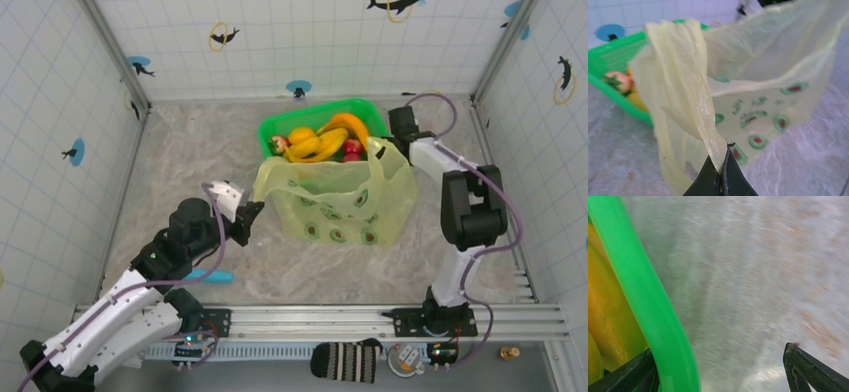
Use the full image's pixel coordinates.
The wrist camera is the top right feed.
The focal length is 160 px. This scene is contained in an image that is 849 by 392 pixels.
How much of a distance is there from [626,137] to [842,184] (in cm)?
46.3

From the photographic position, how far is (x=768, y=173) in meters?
0.325

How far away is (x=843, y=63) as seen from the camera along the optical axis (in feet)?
2.039

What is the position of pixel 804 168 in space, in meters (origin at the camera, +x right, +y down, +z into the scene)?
(0.189, 0.153, 0.345)

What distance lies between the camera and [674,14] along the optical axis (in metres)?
0.640

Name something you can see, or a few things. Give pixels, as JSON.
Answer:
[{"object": "twisted handle", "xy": [698, 102]}]

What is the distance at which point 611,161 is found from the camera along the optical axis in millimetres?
292

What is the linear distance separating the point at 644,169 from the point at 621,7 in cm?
50.6

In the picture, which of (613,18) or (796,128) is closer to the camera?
(796,128)

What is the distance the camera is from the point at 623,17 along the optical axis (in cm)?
52.8

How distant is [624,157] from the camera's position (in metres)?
0.300

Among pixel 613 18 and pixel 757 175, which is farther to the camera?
pixel 613 18

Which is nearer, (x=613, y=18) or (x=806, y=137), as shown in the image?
(x=806, y=137)

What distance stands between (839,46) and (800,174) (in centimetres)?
54.0

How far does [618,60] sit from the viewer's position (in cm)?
38.4

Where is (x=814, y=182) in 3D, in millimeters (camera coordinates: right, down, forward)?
(202, 173, 329)

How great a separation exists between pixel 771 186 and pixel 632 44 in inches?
17.75

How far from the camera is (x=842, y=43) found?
1.969 feet
